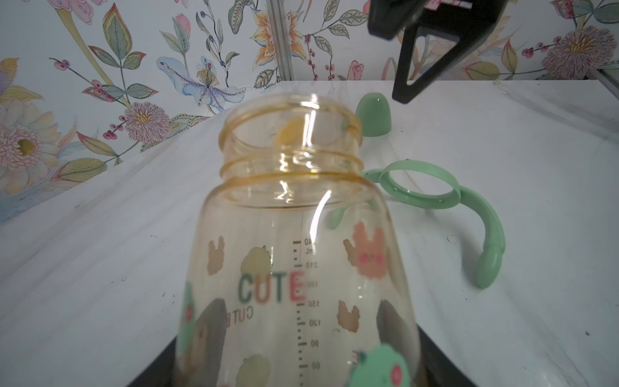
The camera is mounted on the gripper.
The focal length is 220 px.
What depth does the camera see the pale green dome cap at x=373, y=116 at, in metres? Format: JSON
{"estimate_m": 0.325}

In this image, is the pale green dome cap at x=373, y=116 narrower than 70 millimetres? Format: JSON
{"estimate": true}

